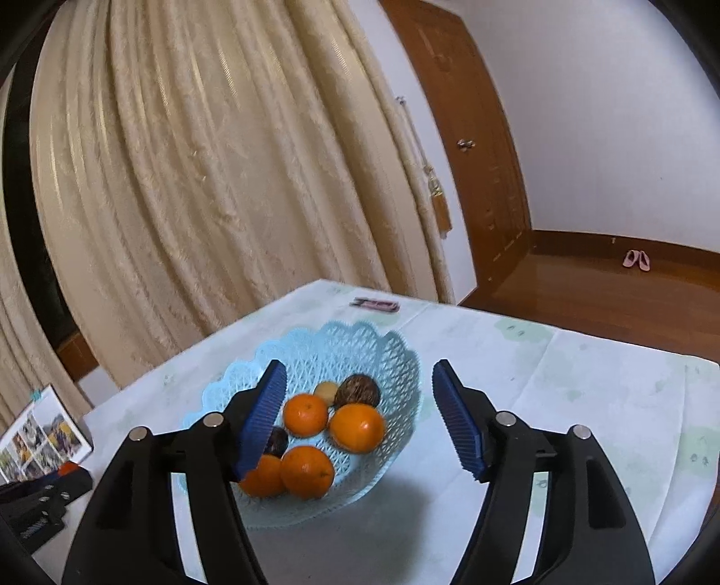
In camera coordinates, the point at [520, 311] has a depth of 1.43 m.
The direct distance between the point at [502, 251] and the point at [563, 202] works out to 0.75 m.
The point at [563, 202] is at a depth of 1.63 m.
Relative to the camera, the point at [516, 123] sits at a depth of 1.59 m.
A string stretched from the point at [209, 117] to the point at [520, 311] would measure 1.73 m.
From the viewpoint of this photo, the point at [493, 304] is 1.58 m away.
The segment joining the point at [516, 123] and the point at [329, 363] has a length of 2.31 m.
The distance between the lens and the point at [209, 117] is 0.60 m.
